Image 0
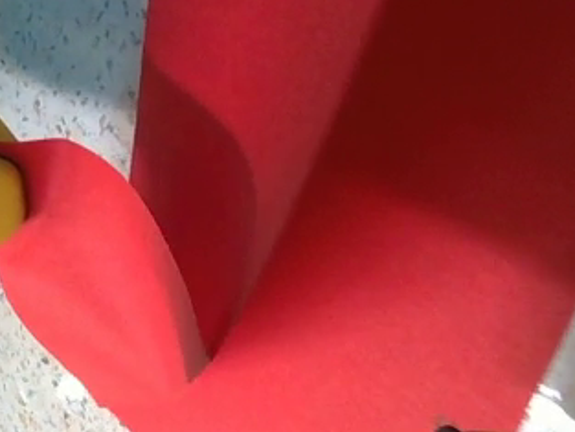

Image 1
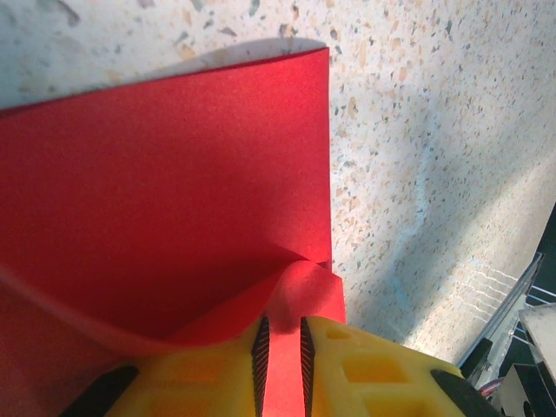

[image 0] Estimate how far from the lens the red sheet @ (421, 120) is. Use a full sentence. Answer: The red sheet @ (421, 120) appears at a camera distance of 115 mm.
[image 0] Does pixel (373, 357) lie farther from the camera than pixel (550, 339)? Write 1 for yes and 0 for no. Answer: 1
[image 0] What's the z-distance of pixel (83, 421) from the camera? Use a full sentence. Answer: Along the camera's viewing axis, pixel (83, 421) is 204 mm out.
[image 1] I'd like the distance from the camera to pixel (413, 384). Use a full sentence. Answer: Seen from the camera, pixel (413, 384) lies at a depth of 58 mm.
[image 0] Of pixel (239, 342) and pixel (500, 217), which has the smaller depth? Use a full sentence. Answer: Out of pixel (239, 342) and pixel (500, 217), closest to the camera is pixel (500, 217).
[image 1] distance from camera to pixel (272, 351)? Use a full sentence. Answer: From where the picture was taken, pixel (272, 351) is about 97 mm away.
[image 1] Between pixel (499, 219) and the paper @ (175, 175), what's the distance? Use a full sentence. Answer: distance from pixel (499, 219) to the paper @ (175, 175) is roughly 262 mm
